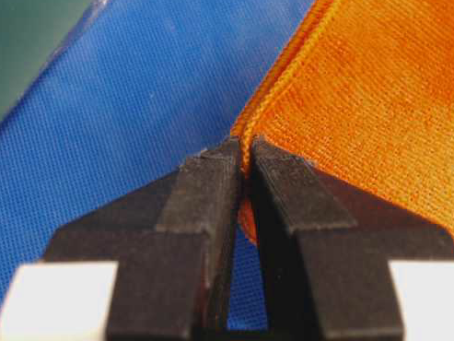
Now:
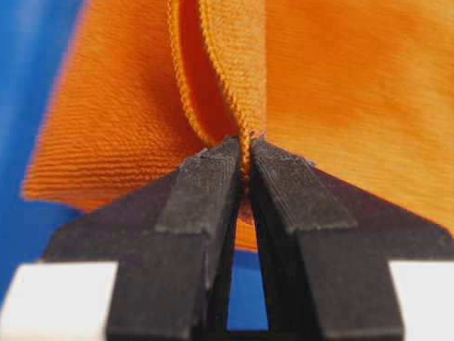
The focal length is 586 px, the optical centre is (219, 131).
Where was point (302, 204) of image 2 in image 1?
on the gripper
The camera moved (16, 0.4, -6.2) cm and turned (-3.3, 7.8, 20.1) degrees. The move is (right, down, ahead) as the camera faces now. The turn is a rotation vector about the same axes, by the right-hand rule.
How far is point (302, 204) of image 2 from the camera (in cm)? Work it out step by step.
In image 1: it moves with the camera, so can't triangulate
Depth by eye: about 9.1 cm
